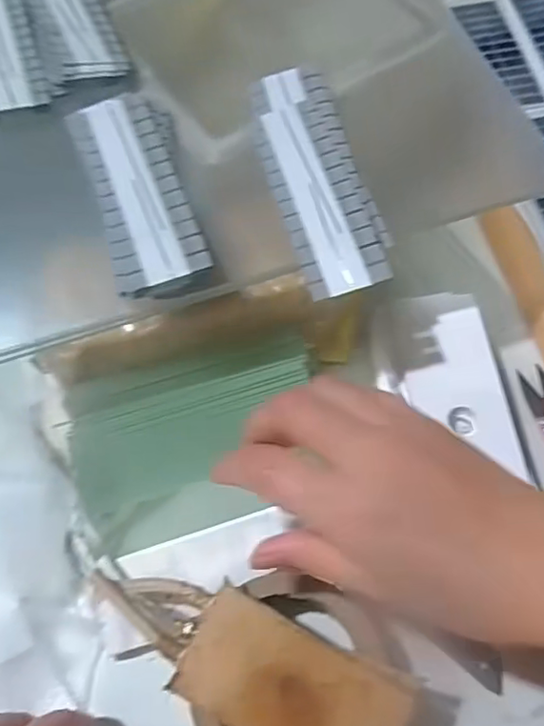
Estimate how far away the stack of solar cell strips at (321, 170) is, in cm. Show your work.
Endpoints: (275, 72), (358, 289)
Real span ≈ 12.1 cm
Apparent span = sqrt((358 - 275)^2 + (289 - 72)^2) = 232 px
Focal length ≈ 580 px
Distance from the camera = focal length * real span / apparent span = 580 * 12.1 / 232 = 30.2 cm
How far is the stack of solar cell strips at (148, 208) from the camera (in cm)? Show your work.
Endpoints: (109, 99), (171, 294)
Real span ≈ 10.5 cm
Apparent span = sqrt((171 - 109)^2 + (294 - 99)^2) = 205 px
Distance from the camera = focal length * real span / apparent span = 580 * 10.5 / 205 = 29.7 cm
